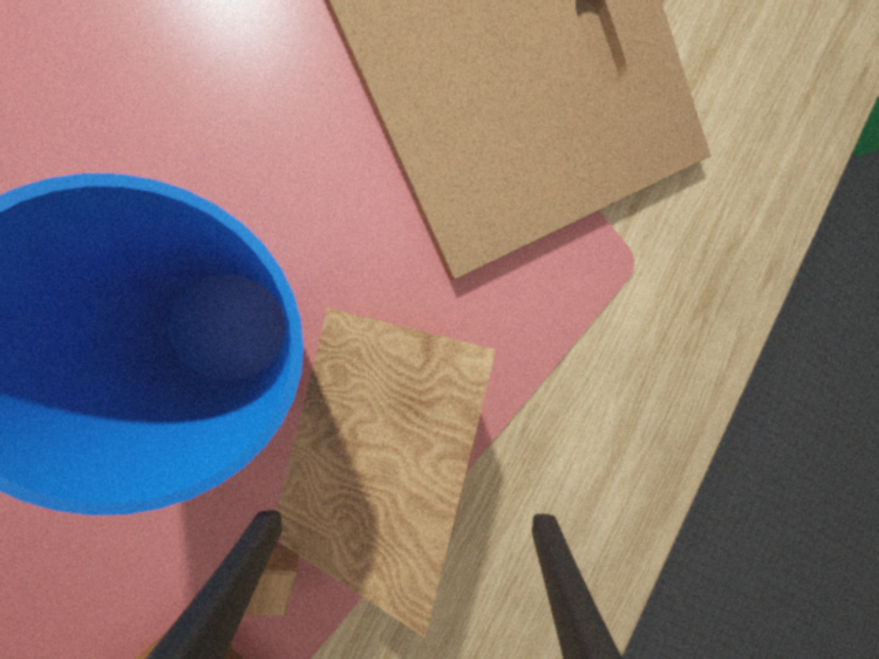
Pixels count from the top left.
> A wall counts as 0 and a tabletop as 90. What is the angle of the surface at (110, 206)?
around 7 degrees
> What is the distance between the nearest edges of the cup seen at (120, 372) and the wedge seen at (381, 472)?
around 14 mm
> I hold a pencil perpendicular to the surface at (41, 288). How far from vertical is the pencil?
around 83 degrees
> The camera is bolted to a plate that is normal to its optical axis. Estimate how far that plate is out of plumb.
around 75 degrees
